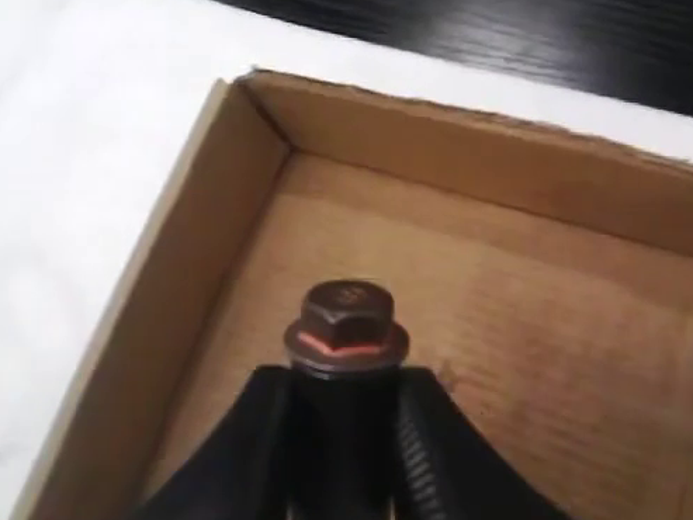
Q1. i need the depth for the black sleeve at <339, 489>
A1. 11.0 cm

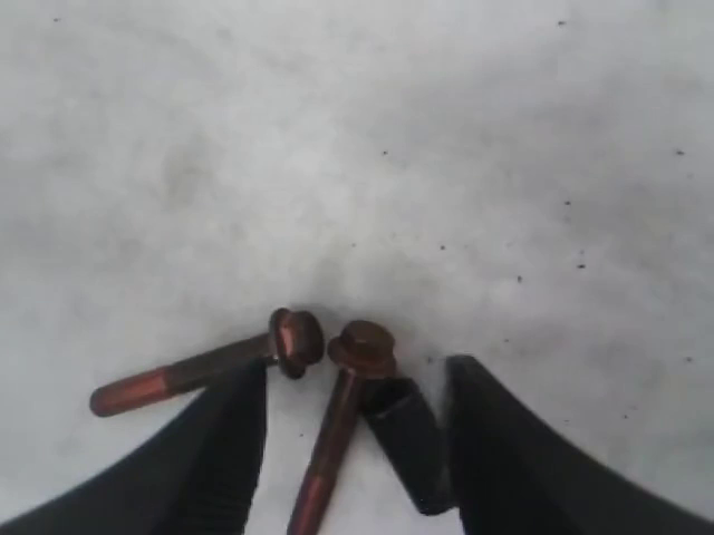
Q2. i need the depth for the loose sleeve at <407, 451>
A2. 15.1 cm

